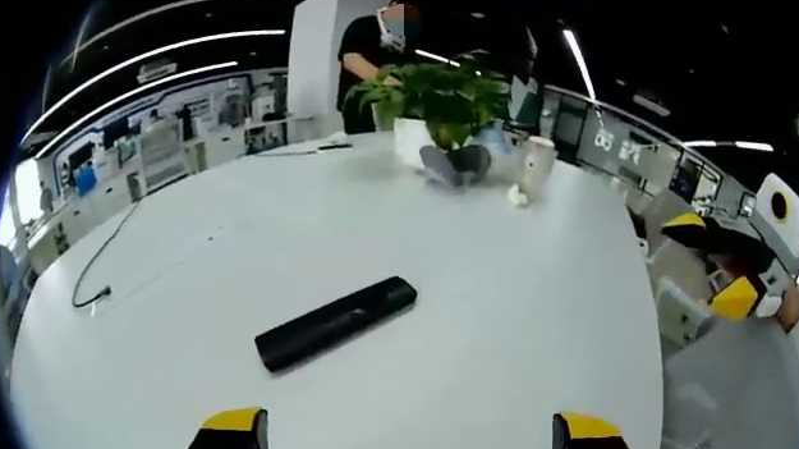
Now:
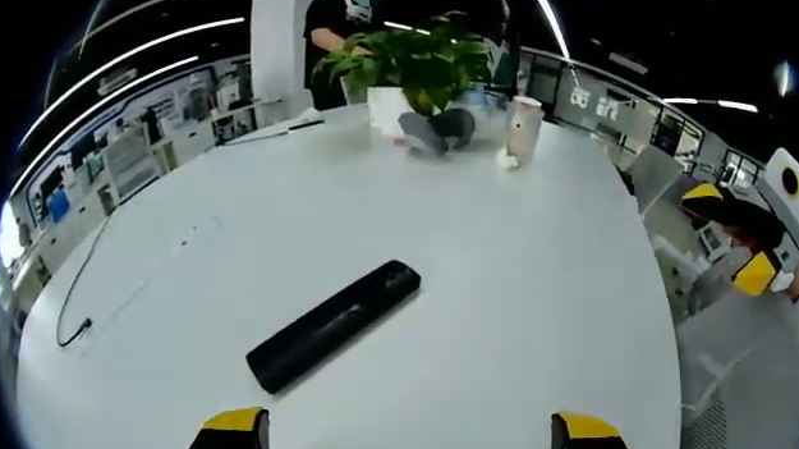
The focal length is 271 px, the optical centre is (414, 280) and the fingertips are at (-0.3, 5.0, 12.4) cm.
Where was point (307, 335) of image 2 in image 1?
[312, 328]
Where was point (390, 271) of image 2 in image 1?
[392, 284]
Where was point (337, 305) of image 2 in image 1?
[342, 306]
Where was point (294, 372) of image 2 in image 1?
[297, 357]
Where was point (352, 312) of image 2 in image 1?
[354, 314]
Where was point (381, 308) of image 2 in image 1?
[381, 314]
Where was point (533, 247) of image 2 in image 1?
[529, 276]
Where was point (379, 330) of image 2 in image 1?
[375, 332]
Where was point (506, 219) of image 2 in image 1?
[508, 249]
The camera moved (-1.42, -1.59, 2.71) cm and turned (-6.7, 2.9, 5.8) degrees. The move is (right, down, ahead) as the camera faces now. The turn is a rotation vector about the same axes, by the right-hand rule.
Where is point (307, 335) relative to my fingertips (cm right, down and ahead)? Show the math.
In image 1: (312, 328)
Lens distortion: small
With the camera's turn undone = (312, 328) rotated by (6.7, -2.9, -5.8) degrees = (302, 307)
Disparity in y = 307 − 335 = -28 px
Pixels from centre = 307 − 280 = 27 px
Depth = (focal length × move down − pixels from centre × move ahead) ÷ disparity = (271 × (-1.59) − 27 × 2.71) ÷ (-28) = (-430.89 − 73.17) ÷ (-28) = -504.06 ÷ (-28) = 18.0 cm
Right of the camera ≈ -7.7 cm
Down from the camera ≈ 3.9 cm
From the fingertips = (right, down, depth) − fingertips = (-7.7, 3.9, 18.0) − (-0.3, 5.0, 12.4) = (-7.4, -1.1, 5.6) cm
Between the fingers? no
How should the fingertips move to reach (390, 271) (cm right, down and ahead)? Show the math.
In image 1: (392, 284)
Lens distortion: small
With the camera's turn undone = (392, 284) rotated by (6.7, -2.9, -5.8) degrees = (377, 255)
Disparity in y = 255 − 271 = -16 px
Pixels from centre = 255 − 280 = -25 px
Depth = (focal length × move down − pixels from centre × move ahead) ÷ disparity = (271 × (-1.59) − (-25) × 2.71) ÷ (-16) = (-430.89 − (-67.75)) ÷ (-16) = -363.14 ÷ (-16) = 22.7 cm
Right of the camera = (x − centre x) × depth ÷ focal length = (390 − 414) × 22.7 ÷ 271 = -2.0 cm
Down from the camera = (y − centre y) × depth ÷ focal length = (271 − 280) × 22.7 ÷ 271 = -0.8 cm
From the fingertips = (right, down, depth) − fingertips = (-2.0, -0.8, 22.7) − (-0.3, 5.0, 12.4) = (-1.7, -5.8, 10.3) cm
Between the fingers? no
